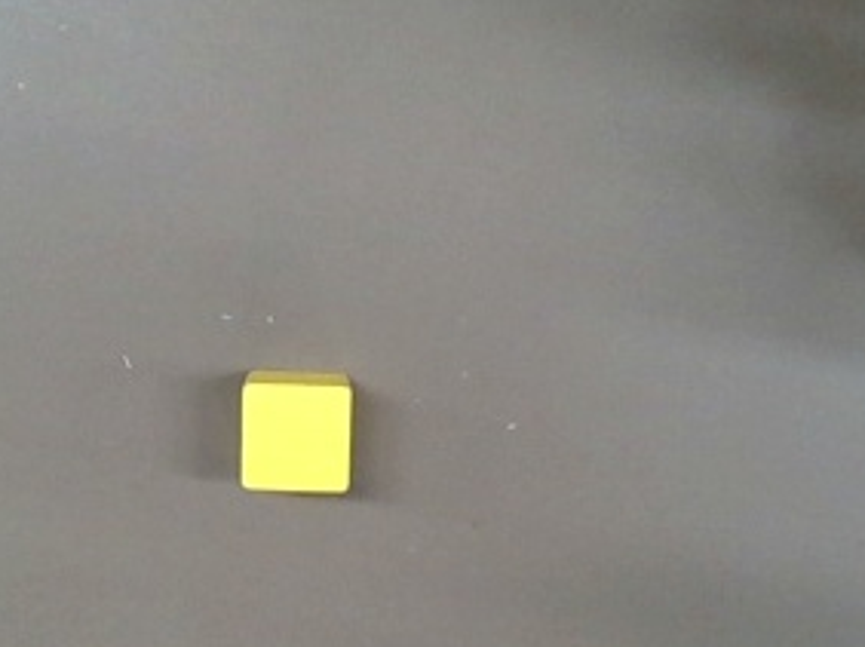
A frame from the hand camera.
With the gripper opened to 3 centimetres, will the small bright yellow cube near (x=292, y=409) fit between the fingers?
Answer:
No
